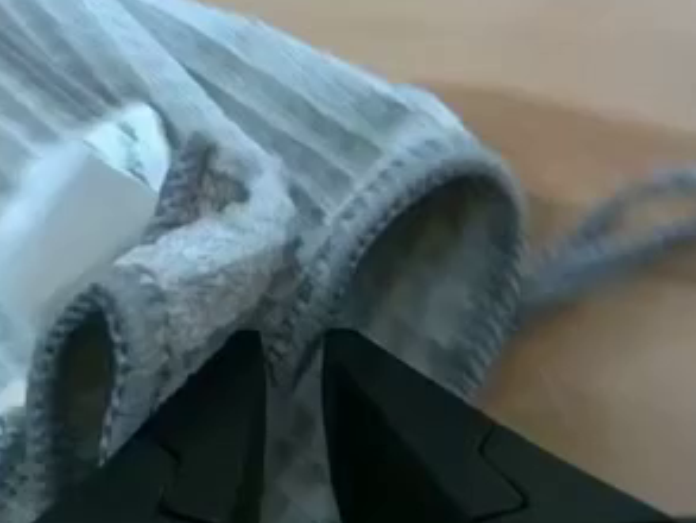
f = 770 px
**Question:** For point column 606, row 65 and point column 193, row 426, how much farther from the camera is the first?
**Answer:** Point column 606, row 65 sits deeper in the scene than point column 193, row 426, by 5.0 centimetres.

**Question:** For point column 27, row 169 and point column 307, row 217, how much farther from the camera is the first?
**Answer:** Point column 27, row 169 sits deeper in the scene than point column 307, row 217, by 3.8 centimetres.

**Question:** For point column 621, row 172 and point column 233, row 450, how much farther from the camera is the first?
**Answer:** Point column 621, row 172 sits deeper in the scene than point column 233, row 450, by 4.8 centimetres.

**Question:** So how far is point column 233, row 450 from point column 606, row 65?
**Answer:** Point column 233, row 450 and point column 606, row 65 sit about 8.7 centimetres from each other.

